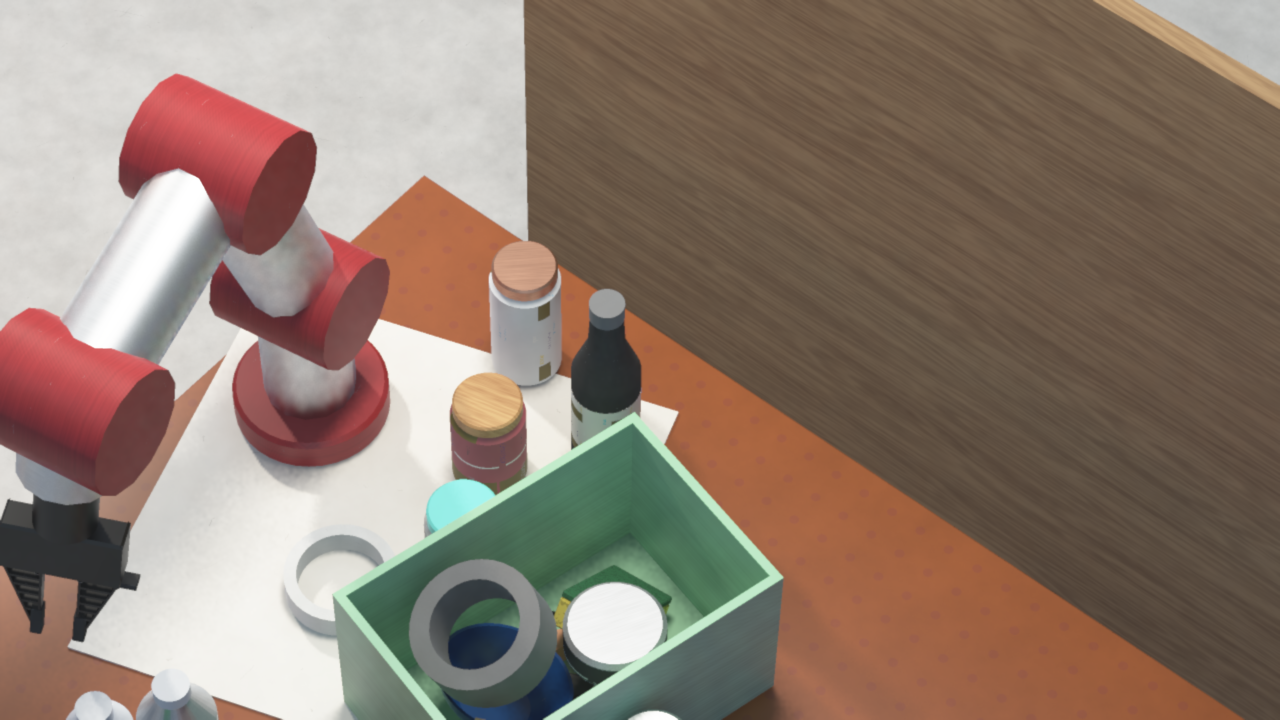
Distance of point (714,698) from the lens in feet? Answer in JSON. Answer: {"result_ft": 9.2}
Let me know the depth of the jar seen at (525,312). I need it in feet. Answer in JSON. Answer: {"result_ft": 9.7}
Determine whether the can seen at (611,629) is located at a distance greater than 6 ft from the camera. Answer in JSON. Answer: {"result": true}
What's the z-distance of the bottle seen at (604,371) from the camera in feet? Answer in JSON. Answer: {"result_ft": 9.4}
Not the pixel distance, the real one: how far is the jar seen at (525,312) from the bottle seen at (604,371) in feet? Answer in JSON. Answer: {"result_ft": 0.4}
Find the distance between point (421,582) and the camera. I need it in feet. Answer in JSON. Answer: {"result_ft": 9.1}
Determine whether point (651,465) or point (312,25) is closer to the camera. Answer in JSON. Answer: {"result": "point (651,465)"}
